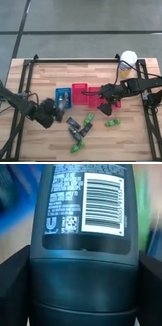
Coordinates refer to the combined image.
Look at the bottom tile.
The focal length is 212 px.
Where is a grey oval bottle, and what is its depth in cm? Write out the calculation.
Location: (86, 196)
Opposite edges: (34, 215), (136, 215)
Size in pixels = 136 - 34 = 102 px
Physical size ≈ 4.2 cm
Depth = focal length · physical size / size in pixels = 212 · 4.2 / 102 = 8.7 cm
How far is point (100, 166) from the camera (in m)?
0.08
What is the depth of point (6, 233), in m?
0.22
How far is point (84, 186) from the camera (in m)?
0.08
